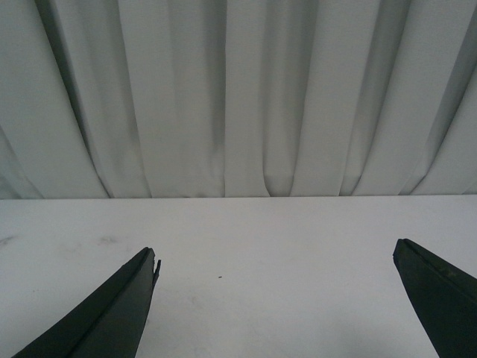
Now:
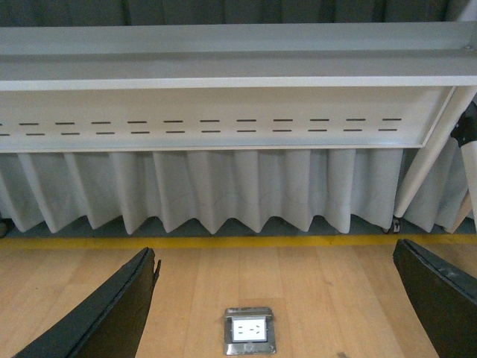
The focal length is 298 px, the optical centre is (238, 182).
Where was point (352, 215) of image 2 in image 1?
hidden
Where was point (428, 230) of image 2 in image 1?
hidden
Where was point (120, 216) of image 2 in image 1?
hidden
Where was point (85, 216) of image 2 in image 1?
hidden
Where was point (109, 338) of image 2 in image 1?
on the gripper
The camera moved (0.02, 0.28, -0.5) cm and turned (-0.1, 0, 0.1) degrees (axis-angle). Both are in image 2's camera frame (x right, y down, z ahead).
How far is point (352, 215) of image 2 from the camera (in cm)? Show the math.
Match in image 1: hidden, so can't triangulate
Depth ≈ 101.8 cm
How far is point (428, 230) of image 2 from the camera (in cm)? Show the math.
Match in image 1: hidden, so can't triangulate
Depth ≈ 89.6 cm
